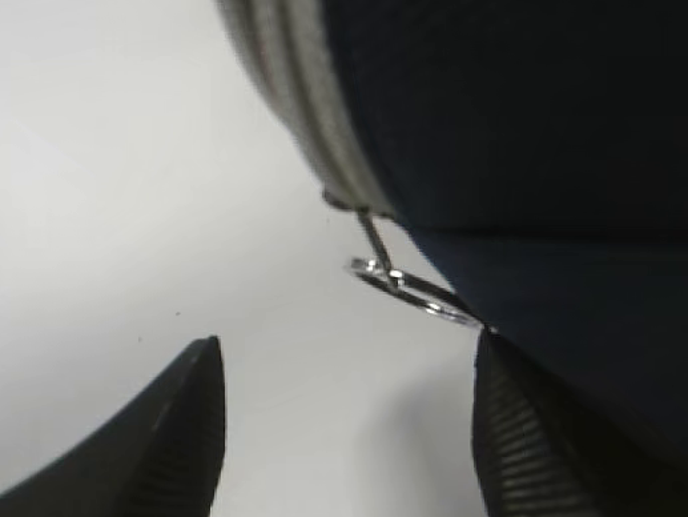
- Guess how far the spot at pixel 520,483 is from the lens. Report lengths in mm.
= 92
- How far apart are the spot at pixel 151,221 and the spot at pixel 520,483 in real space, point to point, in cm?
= 17.9
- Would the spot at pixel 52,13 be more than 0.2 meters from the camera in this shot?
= Yes
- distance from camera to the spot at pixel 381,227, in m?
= 0.205
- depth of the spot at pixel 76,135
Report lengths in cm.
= 27.3
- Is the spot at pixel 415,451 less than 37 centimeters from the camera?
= Yes
